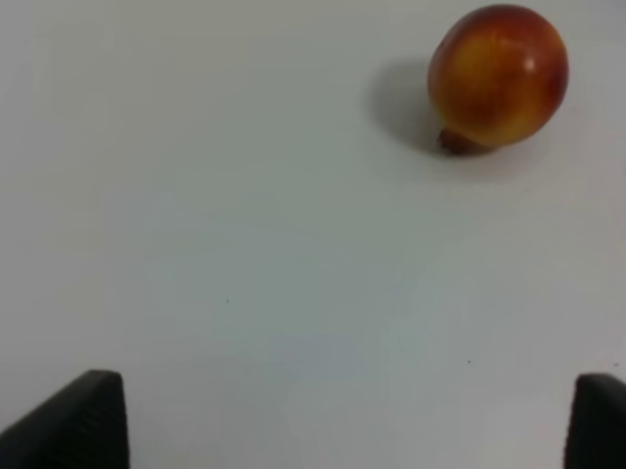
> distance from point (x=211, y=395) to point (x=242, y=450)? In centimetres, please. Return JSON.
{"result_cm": 3.1}
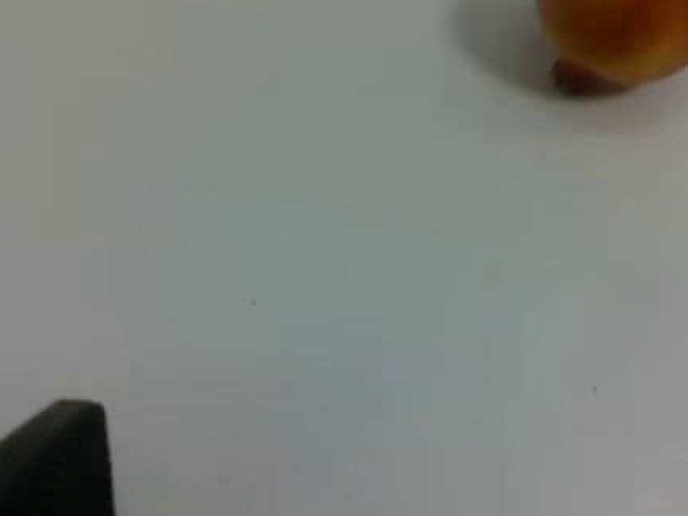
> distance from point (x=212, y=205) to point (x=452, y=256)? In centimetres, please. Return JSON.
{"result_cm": 9.9}
